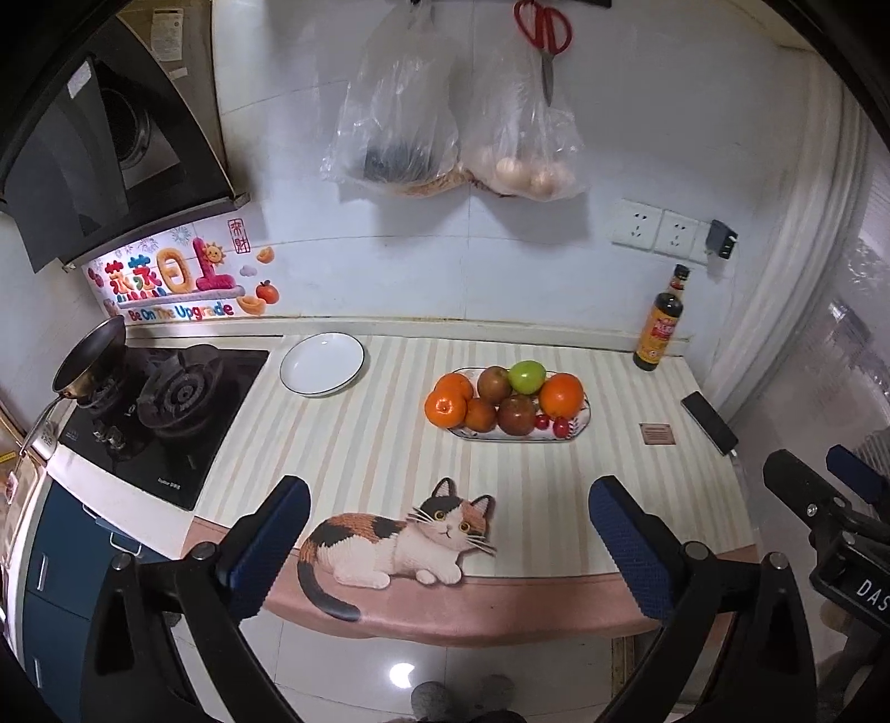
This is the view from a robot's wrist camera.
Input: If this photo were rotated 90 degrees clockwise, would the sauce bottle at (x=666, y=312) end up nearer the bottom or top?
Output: Bottom
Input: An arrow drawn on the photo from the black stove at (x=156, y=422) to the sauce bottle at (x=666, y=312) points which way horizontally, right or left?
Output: Right
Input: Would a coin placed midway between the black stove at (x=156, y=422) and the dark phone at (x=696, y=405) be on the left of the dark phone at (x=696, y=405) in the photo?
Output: Yes
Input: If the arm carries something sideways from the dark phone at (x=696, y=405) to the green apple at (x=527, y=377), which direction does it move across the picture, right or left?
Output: Left
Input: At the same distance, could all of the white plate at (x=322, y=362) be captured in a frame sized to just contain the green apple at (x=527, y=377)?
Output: No
